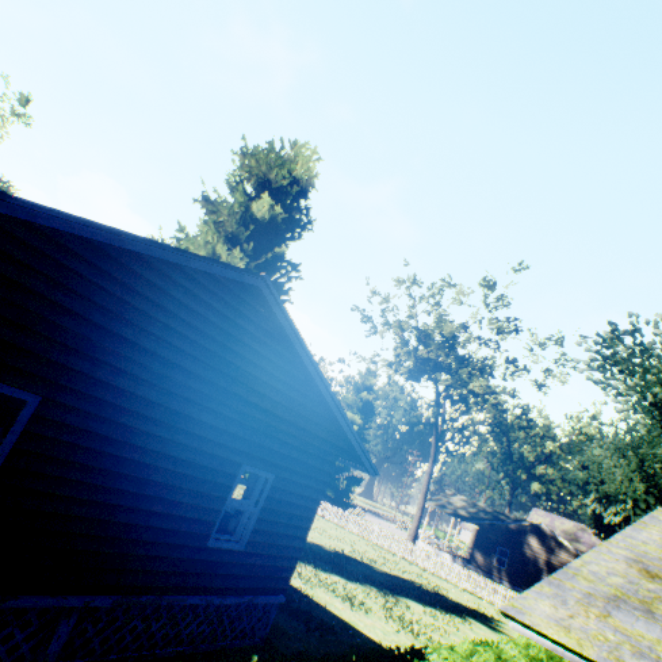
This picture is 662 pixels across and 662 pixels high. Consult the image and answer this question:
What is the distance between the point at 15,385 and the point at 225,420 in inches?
136

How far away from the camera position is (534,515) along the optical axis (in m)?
74.2

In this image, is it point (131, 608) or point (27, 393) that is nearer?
point (27, 393)

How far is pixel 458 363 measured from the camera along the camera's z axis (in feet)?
112

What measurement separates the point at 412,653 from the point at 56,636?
5.51 meters

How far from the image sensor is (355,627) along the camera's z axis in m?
13.6

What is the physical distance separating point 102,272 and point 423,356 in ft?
111

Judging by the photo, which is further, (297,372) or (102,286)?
(297,372)

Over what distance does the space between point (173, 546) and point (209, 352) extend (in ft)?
11.4

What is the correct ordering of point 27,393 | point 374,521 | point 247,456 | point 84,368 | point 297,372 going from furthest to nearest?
point 374,521 → point 297,372 → point 247,456 → point 84,368 → point 27,393

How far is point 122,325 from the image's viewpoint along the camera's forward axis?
6501mm

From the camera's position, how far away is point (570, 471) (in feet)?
144

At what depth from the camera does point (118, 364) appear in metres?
6.53

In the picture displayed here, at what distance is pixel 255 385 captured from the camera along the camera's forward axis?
868 centimetres

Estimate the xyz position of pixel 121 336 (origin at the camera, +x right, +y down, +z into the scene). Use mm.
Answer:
(-3114, 92, 6504)

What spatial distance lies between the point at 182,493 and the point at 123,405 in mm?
2069

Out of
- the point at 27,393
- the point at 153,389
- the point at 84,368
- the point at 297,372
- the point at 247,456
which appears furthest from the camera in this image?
the point at 297,372

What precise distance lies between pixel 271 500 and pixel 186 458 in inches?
104

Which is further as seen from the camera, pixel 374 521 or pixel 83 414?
pixel 374 521

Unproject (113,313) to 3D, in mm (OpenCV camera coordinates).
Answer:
(-3166, -244, 6371)

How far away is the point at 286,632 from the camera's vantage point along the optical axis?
11.1 meters

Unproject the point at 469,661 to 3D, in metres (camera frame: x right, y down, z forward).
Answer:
(2.84, 6.82, 8.81)

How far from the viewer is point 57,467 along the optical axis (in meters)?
6.06
